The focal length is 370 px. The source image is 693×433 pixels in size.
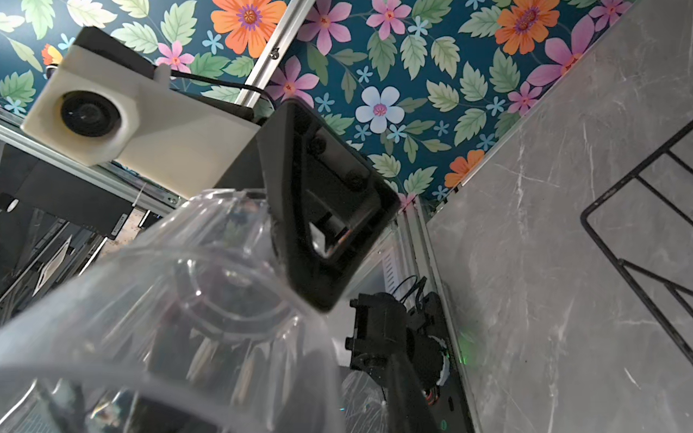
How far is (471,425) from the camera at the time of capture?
460mm

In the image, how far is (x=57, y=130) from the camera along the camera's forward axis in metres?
0.141

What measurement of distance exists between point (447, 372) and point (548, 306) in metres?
0.156

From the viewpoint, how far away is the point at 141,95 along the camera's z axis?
146 millimetres

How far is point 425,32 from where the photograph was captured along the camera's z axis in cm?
56.3

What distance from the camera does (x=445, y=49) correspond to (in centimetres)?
58.0

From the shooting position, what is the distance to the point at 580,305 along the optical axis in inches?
15.71

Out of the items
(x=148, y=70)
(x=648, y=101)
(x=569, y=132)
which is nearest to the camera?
(x=148, y=70)

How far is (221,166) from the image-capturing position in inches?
7.20

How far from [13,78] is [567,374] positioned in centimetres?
89.7

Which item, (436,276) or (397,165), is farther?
(397,165)

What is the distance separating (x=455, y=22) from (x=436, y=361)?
474mm

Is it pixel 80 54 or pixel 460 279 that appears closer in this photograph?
pixel 80 54

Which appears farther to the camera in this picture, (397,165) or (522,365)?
(397,165)

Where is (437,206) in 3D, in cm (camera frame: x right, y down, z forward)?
(17.9, -2.2, 71.1)

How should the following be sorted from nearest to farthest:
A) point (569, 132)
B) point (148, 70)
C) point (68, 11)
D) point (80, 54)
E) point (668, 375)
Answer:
point (80, 54), point (148, 70), point (668, 375), point (569, 132), point (68, 11)

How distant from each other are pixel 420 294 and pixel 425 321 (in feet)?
0.151

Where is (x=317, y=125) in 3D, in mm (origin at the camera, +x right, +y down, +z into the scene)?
(-11, -36, 147)

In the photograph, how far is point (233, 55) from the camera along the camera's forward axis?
1.908ft

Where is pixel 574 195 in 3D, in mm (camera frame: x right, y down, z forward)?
(282, -26, 449)

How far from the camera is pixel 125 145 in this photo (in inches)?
6.16

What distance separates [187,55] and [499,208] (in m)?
0.548

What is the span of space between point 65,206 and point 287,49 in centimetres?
62.5
